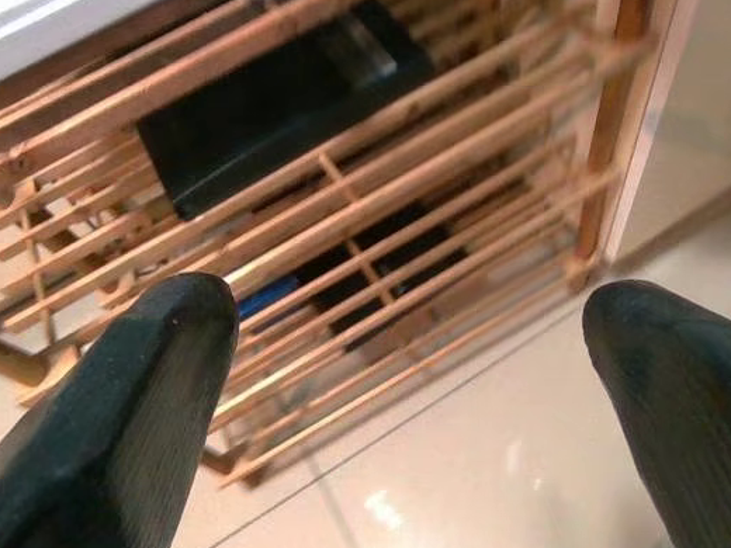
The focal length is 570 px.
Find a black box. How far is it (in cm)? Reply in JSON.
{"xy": [273, 103], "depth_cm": 47.1}
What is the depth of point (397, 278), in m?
0.623
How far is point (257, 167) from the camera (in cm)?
46.0
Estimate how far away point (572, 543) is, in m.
0.699
